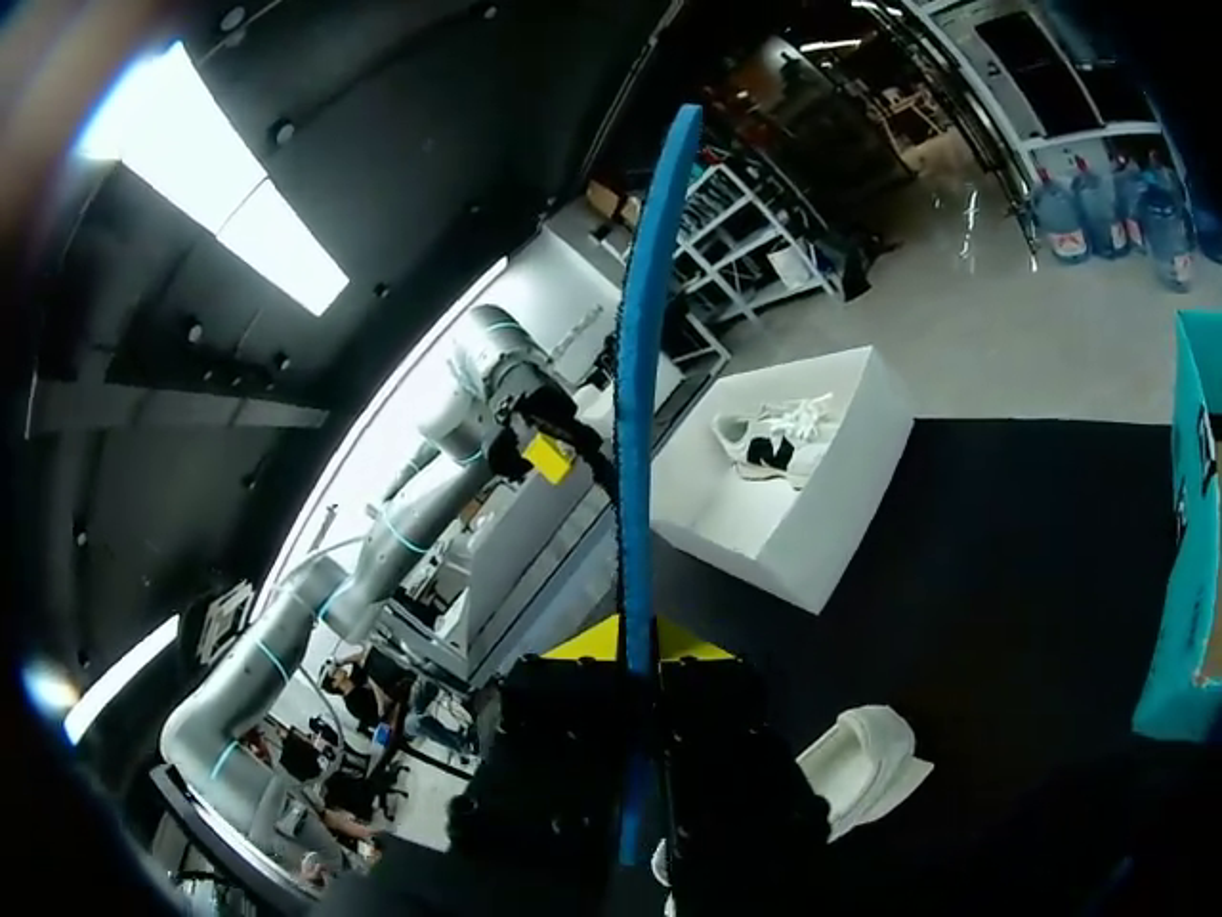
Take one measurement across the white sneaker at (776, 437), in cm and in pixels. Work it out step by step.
Actual size ≈ 11.8 cm
Edge pixels: (771, 403), (783, 476)
Apparent size = sqrt((783 - 771)^2 + (476 - 403)^2) = 74 px
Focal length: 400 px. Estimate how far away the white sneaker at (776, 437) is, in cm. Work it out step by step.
Distance = focal length * actual size / apparent size = 400 * 11.8 / 74 = 63.8 cm
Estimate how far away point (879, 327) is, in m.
2.009
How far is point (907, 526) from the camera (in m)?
0.391
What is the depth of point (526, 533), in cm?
171.6
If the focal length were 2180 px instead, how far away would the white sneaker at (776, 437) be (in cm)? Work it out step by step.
Distance = focal length * actual size / apparent size = 2180 * 11.8 / 74 = 347.6 cm
